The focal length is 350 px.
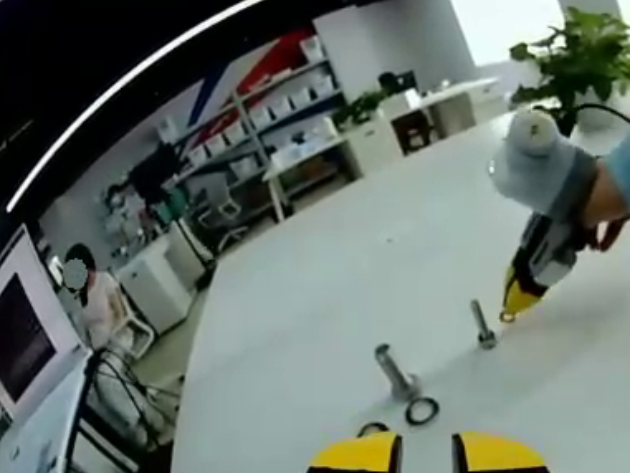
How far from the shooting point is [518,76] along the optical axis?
125.43 inches

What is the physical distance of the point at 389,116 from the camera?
10.756 ft

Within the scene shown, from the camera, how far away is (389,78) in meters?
3.927

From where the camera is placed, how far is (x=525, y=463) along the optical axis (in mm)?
66

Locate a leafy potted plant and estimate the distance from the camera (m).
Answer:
[584,58], 0.614 m

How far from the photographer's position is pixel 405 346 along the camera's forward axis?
0.392 metres

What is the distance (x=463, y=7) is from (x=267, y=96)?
128.36 inches

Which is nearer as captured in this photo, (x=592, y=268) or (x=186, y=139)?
(x=592, y=268)

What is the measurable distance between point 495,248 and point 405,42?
231.24 inches

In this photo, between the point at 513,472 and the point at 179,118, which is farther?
the point at 179,118

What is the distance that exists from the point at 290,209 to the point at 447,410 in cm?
413.6

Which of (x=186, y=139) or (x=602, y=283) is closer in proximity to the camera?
(x=602, y=283)

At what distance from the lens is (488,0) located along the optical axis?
3.002 metres

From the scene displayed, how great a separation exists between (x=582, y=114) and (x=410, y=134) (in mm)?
3727

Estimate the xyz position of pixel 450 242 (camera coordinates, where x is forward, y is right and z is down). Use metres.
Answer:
(0.552, 0.225, 0.008)

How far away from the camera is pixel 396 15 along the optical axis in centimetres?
510.0

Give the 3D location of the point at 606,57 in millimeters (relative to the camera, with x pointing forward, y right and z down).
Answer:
(589, 694, -518)

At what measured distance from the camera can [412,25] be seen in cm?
489.1
